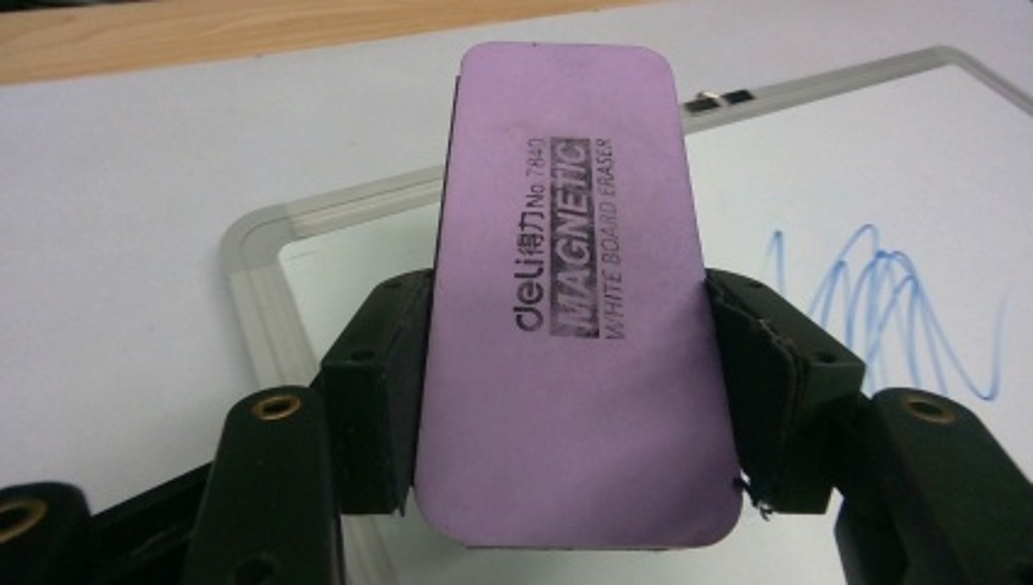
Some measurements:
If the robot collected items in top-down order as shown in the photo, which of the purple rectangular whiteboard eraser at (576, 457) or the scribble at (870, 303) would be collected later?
The purple rectangular whiteboard eraser
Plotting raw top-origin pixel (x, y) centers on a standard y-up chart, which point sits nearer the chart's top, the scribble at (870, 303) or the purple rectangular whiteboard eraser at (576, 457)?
The purple rectangular whiteboard eraser
